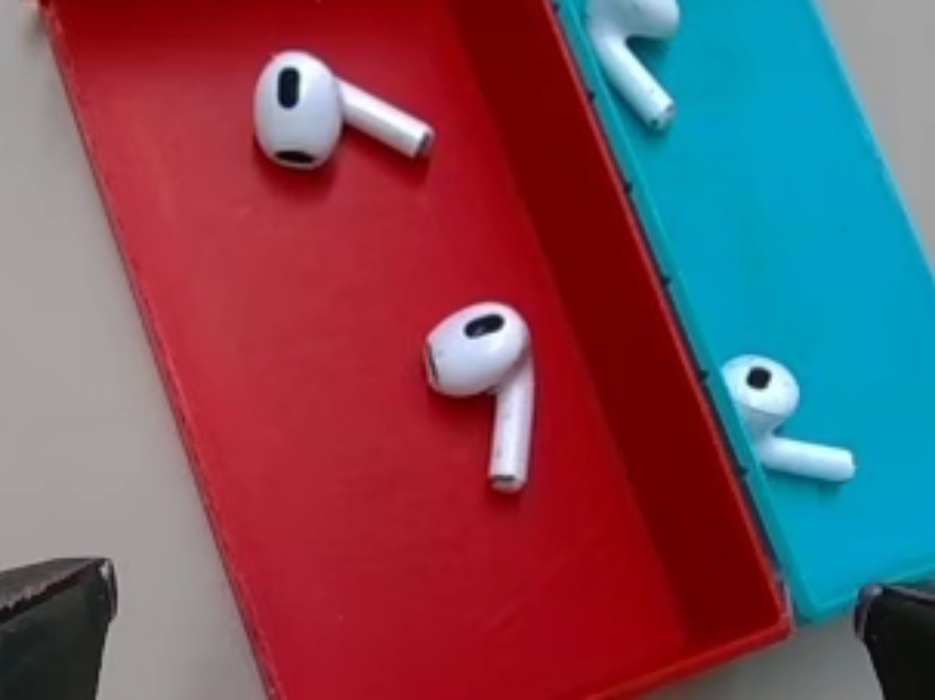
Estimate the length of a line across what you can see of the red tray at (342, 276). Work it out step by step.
Actual size ≈ 7.9 cm
Endpoints: (152, 341), (619, 182)
Size in pixels = sqrt((619 - 152)^2 + (341 - 182)^2) = 493 px
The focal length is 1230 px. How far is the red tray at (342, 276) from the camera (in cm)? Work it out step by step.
Depth = focal length * actual size / size in pixels = 1230 * 7.9 / 493 = 19.7 cm
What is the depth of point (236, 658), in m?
0.194
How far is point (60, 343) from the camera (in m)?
0.199
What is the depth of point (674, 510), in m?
0.200
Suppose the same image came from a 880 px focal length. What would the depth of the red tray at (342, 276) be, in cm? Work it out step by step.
Depth = focal length * actual size / size in pixels = 880 * 7.9 / 493 = 14.1 cm
